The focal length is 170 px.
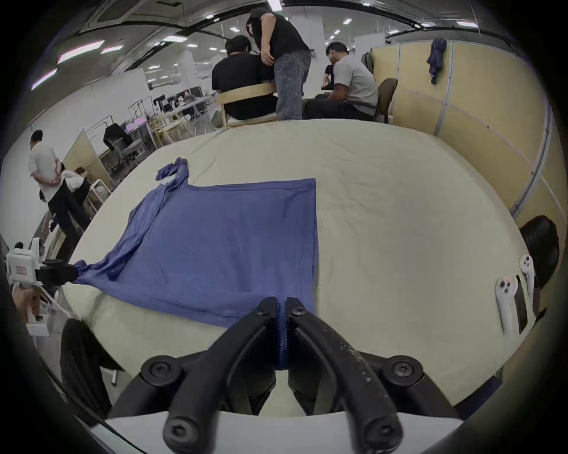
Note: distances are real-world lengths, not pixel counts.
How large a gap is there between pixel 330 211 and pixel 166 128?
3.561 metres

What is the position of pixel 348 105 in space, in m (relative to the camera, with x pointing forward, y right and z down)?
(1.003, 0.489, -0.933)

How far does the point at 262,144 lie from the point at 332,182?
0.361 meters

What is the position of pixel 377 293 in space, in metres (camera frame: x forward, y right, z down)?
(0.215, 0.139, 0.099)

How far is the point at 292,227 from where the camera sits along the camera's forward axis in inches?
12.31

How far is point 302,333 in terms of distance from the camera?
0.230 feet

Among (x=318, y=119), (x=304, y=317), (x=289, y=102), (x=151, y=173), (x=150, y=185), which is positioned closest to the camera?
(x=304, y=317)

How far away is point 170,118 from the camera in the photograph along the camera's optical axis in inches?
94.33

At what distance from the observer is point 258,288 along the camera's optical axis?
0.243 metres

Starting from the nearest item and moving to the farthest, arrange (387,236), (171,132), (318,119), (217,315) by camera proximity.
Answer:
1. (217,315)
2. (387,236)
3. (318,119)
4. (171,132)

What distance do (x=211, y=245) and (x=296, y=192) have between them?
21.7 centimetres

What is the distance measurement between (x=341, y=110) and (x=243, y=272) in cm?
135.2

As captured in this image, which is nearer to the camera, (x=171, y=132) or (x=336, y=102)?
(x=336, y=102)

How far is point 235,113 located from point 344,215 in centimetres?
131.7

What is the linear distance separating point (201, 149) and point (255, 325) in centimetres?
83.4

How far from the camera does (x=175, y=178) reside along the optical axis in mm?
496

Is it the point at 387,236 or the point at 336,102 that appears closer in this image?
the point at 387,236

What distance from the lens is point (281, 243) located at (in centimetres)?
29.3

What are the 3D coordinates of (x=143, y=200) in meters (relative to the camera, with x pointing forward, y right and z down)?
(0.445, -0.490, -0.094)

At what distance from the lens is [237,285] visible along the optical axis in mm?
249

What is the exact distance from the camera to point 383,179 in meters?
0.383

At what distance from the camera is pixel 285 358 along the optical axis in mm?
79

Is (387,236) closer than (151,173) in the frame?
Yes
